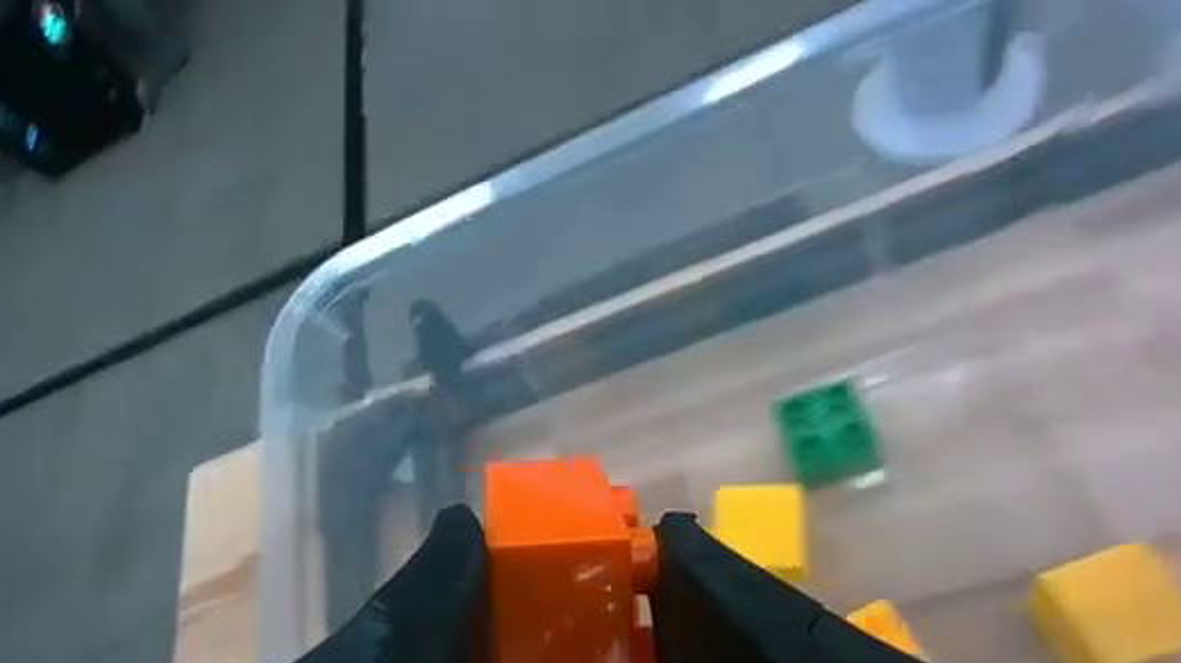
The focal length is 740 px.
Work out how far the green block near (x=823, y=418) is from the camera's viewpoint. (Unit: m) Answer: 0.278 meters from the camera.
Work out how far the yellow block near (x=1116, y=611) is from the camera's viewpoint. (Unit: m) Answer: 0.210 meters from the camera.
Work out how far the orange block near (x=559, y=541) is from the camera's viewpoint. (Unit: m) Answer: 0.093 meters from the camera.
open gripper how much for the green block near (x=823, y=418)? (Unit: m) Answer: I'd say 0.031 meters.
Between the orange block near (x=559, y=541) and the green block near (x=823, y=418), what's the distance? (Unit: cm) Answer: I get 21.7 centimeters.
